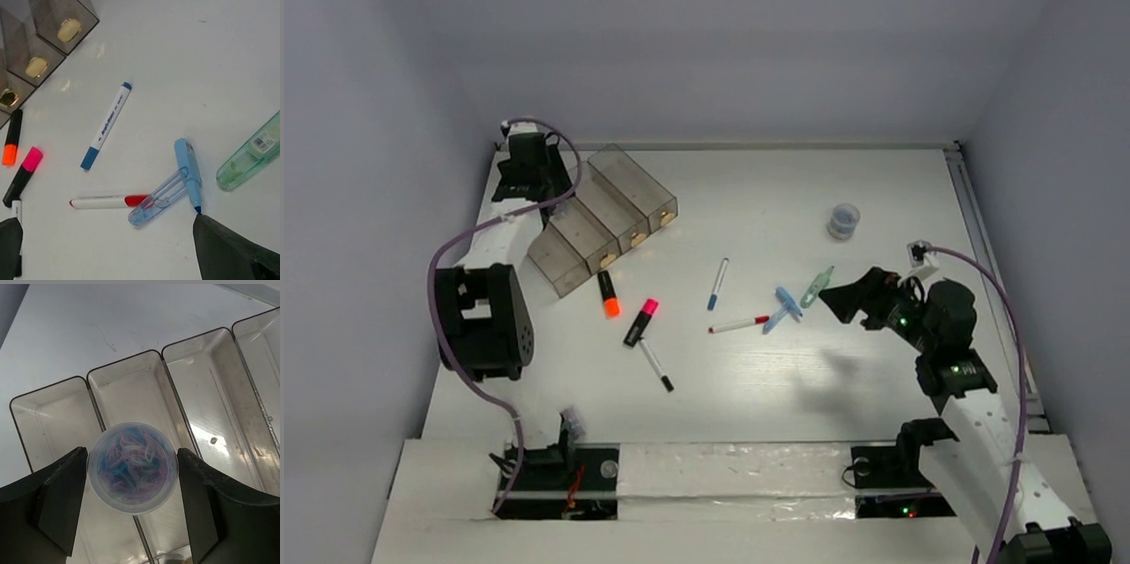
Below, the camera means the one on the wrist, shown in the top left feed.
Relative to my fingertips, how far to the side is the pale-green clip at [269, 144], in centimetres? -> 12.9 centimetres to the right
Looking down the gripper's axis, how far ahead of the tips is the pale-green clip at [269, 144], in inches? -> 4.2 inches
